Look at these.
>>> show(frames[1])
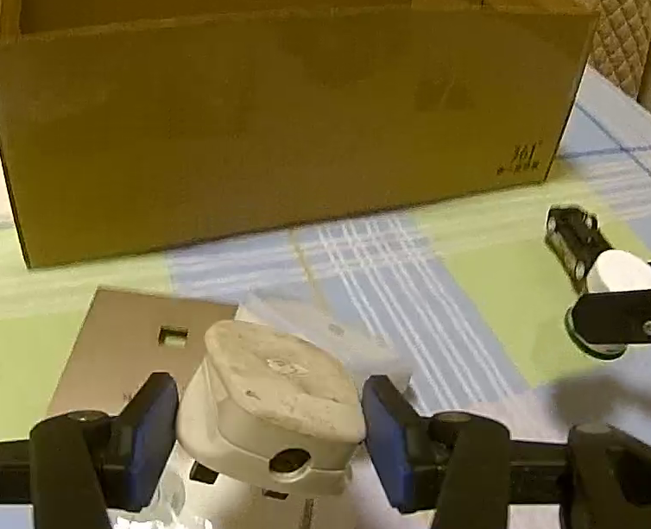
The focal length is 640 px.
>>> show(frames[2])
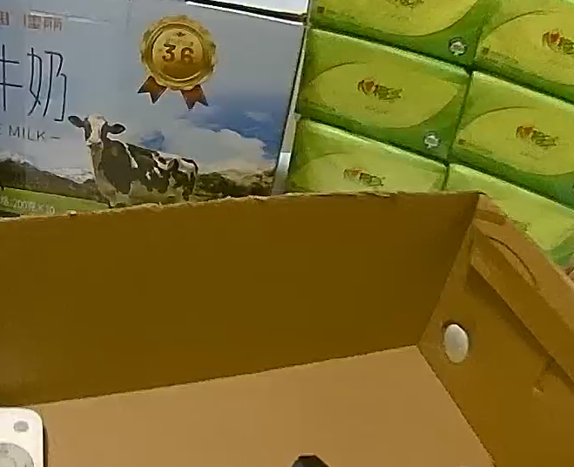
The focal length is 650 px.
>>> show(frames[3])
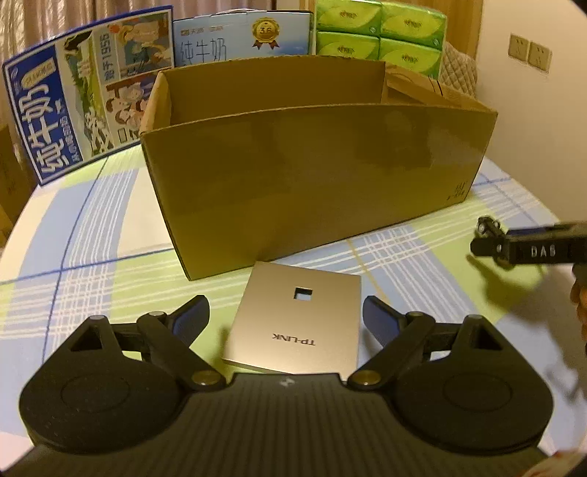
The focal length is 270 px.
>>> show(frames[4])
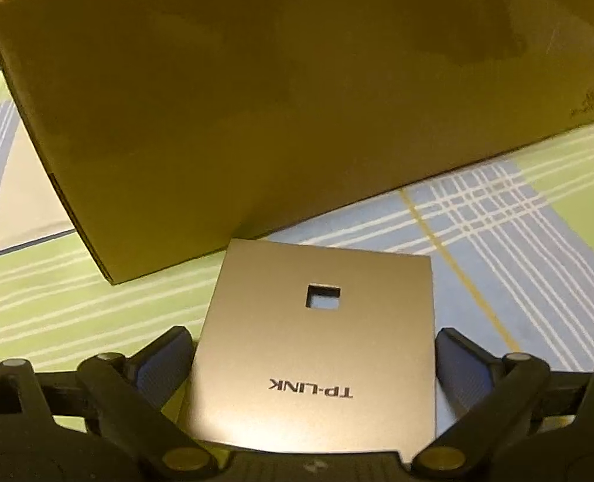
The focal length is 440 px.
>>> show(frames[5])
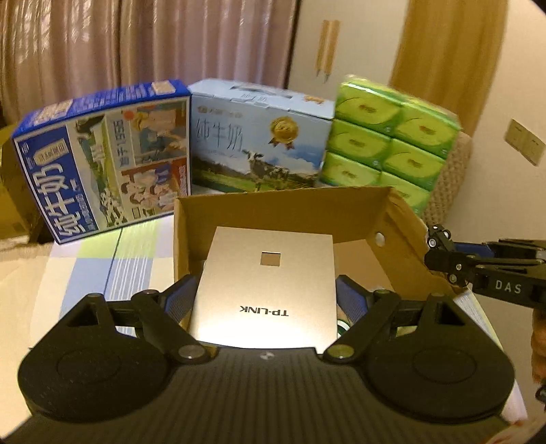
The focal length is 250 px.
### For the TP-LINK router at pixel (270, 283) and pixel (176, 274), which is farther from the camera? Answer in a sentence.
Pixel (176, 274) is more distant.

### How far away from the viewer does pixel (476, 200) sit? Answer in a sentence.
Its depth is about 734mm.

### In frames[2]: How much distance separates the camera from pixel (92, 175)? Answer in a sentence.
I'd say 428mm.

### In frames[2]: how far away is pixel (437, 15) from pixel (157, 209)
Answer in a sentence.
My estimate is 291mm.

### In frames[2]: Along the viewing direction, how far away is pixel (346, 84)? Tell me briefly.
Around 513mm.

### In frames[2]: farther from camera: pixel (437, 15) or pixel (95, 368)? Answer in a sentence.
I'd go with pixel (437, 15).

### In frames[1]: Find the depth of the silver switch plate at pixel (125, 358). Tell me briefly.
Somewhere near 268mm.

